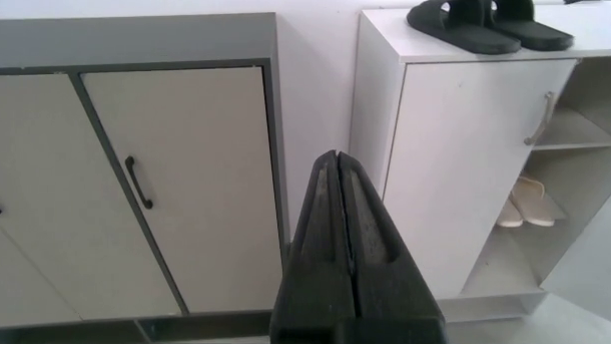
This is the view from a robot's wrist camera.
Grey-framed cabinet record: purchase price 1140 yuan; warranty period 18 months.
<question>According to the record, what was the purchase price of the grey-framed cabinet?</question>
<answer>The purchase price of the grey-framed cabinet was 1140 yuan.</answer>
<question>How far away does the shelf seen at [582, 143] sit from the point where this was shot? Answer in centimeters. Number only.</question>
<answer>64.8</answer>
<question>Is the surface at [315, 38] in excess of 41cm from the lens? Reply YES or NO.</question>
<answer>YES</answer>
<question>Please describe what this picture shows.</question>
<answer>The picture shows a dark gripper in front of two low cabinets against a white wall, one with a grey frame and closed doors, and the other white and partly open with footwear on and inside it.</answer>
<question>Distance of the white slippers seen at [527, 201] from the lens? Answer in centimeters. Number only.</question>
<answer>76.5</answer>
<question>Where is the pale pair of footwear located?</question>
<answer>Inside the open cabinet, on a shelf</answer>
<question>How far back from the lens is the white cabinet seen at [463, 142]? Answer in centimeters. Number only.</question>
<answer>53.4</answer>
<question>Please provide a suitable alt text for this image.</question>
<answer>A dark gripper faces two low cabinets, with footwear stored on and inside the one on the right.</answer>
